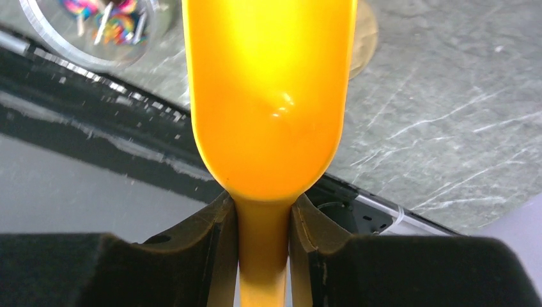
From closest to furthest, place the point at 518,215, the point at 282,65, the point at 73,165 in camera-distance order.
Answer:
the point at 282,65 → the point at 73,165 → the point at 518,215

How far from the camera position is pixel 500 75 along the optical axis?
0.938ft

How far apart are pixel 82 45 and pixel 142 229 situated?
26.4 centimetres

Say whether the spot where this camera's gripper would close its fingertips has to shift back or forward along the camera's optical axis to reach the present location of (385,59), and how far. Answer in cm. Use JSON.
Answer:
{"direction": "forward", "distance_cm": 12.0}

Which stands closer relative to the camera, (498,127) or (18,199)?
(498,127)

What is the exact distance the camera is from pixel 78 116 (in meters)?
0.291

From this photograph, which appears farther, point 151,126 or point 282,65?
point 151,126

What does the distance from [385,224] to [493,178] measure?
0.159 meters

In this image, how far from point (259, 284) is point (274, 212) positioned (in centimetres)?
4.1

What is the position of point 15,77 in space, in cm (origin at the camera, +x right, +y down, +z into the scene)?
(-24.9, -7.1, 26.3)

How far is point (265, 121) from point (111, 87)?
24.0 cm

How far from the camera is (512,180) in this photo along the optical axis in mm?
385

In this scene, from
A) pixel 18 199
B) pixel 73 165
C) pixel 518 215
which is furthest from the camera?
pixel 518 215

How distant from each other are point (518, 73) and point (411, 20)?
0.140m

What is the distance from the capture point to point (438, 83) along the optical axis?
288 mm

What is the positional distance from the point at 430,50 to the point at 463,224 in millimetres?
317

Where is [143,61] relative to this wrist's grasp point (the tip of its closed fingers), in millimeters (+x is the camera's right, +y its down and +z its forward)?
(-120, -104, 112)

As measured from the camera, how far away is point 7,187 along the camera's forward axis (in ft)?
1.128

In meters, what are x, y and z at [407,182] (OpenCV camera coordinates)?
(0.179, 0.041, 0.377)

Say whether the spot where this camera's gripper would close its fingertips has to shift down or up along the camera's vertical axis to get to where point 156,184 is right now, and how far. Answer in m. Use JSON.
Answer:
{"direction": "down", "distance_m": 0.022}

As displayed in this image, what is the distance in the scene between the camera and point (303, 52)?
0.095 metres

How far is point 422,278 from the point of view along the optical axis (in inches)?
1.19

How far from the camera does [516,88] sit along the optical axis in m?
0.296

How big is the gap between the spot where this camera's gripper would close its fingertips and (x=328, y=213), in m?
0.228

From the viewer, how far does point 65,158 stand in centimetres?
32.0

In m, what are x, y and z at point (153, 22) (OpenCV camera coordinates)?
(-0.098, -0.103, 0.220)

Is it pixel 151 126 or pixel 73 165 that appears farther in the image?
pixel 73 165
